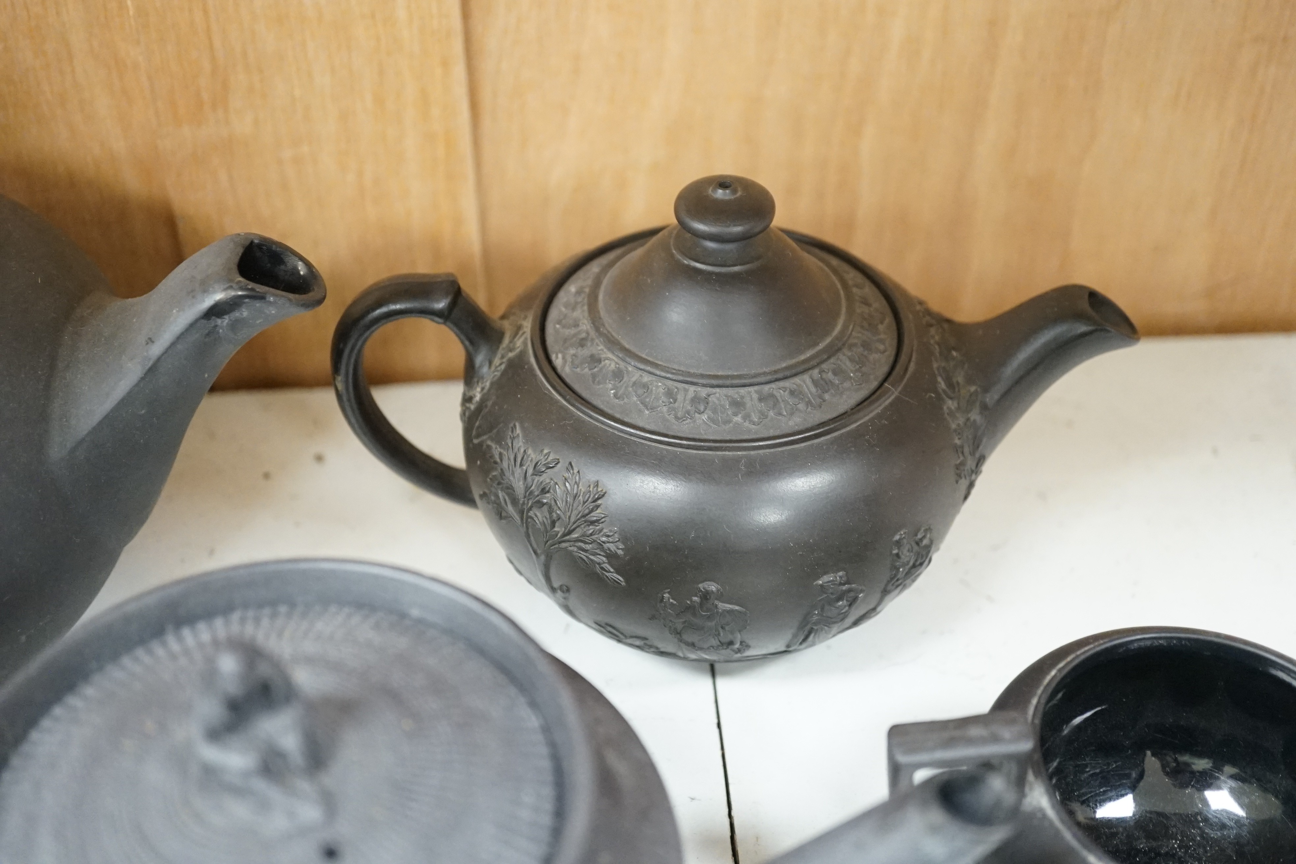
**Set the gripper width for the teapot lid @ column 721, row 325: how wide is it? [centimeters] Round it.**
9 centimeters

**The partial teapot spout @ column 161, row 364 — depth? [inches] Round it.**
17 inches

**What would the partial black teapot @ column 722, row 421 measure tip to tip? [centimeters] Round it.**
20 centimeters

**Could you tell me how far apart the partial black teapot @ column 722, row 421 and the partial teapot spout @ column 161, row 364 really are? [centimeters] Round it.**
14 centimeters

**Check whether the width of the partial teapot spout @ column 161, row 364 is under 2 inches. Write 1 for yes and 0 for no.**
1

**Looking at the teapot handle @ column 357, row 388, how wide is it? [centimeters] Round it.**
4 centimeters

